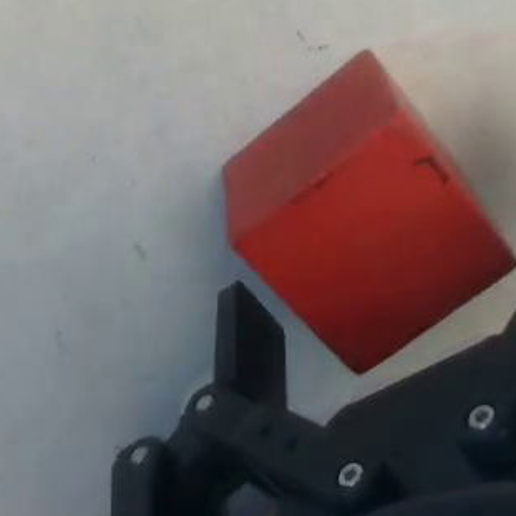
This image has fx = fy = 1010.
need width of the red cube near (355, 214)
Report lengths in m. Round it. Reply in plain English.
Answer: A grasp on the red cube near (355, 214) requires a jaw opening of about 0.05 m.
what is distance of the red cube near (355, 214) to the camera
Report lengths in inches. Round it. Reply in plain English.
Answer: Relative to the camera, the red cube near (355, 214) sits at a depth of 9 in.
